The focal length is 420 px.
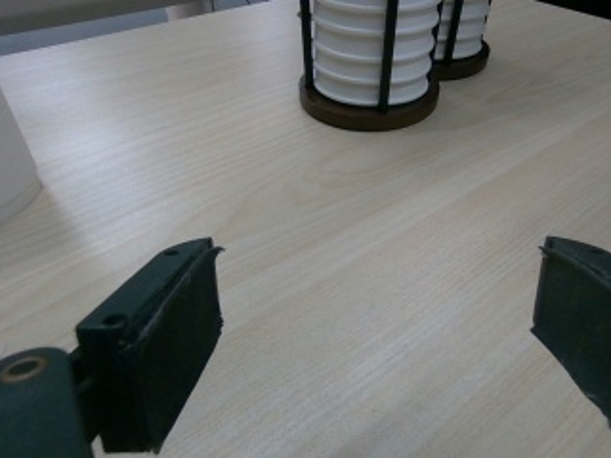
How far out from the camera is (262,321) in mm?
179

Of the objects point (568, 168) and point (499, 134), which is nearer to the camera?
point (568, 168)

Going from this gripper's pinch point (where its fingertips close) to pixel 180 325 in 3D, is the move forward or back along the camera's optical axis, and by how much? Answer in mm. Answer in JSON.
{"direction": "back", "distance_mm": 32}

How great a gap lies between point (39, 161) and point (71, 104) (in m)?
0.078

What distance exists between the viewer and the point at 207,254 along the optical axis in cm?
9.3

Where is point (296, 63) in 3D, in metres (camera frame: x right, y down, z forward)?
(-0.007, -0.149, 0.375)

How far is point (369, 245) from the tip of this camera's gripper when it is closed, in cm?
9.6

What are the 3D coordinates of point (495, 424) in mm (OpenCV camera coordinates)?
(67, 69, 140)

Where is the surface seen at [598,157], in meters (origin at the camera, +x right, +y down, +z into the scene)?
(0.192, -0.047, 0.252)

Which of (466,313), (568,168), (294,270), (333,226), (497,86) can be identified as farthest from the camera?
(497,86)

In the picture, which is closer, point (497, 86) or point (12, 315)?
point (12, 315)

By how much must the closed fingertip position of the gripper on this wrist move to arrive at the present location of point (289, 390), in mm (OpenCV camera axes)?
(-26, 53, 44)

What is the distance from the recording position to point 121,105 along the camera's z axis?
0.328 meters

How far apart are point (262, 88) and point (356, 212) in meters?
0.168

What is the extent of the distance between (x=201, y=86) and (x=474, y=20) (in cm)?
22.7

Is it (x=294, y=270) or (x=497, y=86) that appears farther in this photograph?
(x=497, y=86)

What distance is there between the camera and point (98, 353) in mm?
66

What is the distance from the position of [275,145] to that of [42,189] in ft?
0.454

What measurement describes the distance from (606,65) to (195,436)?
432 millimetres

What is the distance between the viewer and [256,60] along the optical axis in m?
0.385

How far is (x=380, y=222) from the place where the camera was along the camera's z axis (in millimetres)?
219

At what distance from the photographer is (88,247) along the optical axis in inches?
8.57

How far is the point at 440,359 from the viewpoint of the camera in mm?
160

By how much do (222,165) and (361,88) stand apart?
4.09 inches

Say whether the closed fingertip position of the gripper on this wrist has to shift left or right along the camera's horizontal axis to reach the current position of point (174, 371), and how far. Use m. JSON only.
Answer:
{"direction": "left", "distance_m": 0.044}

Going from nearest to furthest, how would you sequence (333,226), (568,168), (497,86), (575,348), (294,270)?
(575,348) → (294,270) → (333,226) → (568,168) → (497,86)

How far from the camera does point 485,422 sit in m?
0.141
